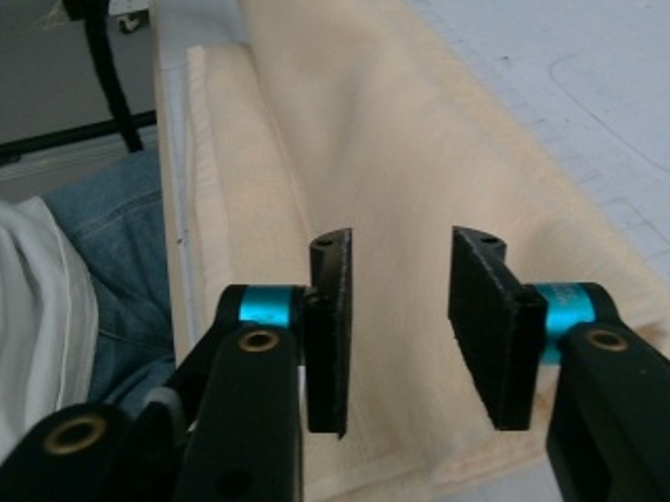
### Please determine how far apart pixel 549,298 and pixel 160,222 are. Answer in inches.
14.1 inches

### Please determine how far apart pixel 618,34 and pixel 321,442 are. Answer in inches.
15.1 inches

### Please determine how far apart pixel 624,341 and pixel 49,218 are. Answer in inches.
15.8 inches

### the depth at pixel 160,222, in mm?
385 millimeters

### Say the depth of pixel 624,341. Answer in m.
0.066 meters

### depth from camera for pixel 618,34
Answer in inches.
13.9 inches

